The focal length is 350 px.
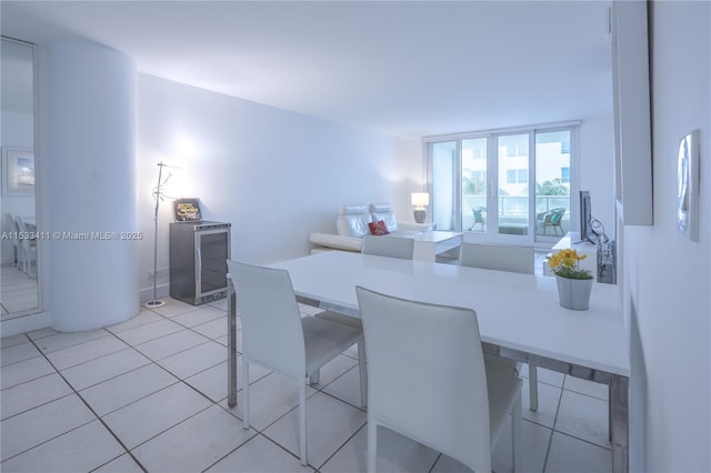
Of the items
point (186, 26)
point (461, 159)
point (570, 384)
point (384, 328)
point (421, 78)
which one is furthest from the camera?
point (461, 159)

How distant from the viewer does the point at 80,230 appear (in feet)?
9.84

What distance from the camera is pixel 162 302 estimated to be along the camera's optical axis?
12.3 ft

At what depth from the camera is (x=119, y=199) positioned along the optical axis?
316 cm

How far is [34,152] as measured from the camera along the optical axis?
3.03m

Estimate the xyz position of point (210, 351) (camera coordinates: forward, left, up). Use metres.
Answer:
(2.61, 1.07, -0.85)

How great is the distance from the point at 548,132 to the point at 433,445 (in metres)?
6.83

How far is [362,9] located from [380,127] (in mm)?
4103

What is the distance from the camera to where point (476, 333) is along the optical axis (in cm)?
97

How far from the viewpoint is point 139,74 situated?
3586 mm

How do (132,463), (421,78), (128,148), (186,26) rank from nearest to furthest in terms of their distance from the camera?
(132,463)
(186,26)
(128,148)
(421,78)

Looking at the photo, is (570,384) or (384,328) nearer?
(384,328)

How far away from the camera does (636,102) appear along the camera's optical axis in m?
0.76

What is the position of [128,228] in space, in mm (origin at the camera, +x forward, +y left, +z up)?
(3256, 2093, 77)

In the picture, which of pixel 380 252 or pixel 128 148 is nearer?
pixel 380 252

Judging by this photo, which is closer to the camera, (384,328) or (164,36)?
(384,328)

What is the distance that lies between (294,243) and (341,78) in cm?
255

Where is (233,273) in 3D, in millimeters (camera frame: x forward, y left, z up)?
(1646, 566, -173)

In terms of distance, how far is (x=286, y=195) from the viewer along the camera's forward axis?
5.23 m

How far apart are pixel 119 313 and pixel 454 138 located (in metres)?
6.46

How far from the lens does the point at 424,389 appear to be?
3.61ft

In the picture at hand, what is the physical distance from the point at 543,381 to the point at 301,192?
416 centimetres

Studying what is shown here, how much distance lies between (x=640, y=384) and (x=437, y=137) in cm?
689
